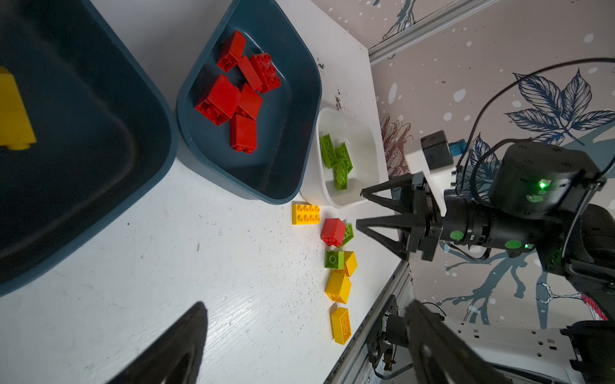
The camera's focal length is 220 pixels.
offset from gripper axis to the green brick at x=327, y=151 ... 0.050 metres right, 0.051 metres down
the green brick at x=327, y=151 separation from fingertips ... 0.379 metres
